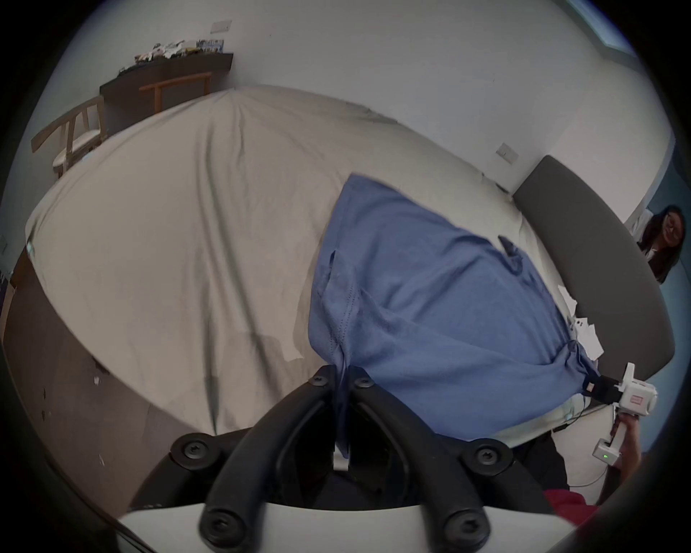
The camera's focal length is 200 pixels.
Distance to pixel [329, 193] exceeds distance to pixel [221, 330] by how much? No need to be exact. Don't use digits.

Six inches.

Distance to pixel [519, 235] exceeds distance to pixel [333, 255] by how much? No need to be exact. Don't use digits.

Sixteen inches.

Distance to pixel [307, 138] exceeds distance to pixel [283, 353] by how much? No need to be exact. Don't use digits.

Ten inches.

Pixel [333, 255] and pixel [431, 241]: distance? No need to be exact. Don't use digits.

Six inches.

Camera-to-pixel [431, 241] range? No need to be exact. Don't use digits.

Eleven inches.

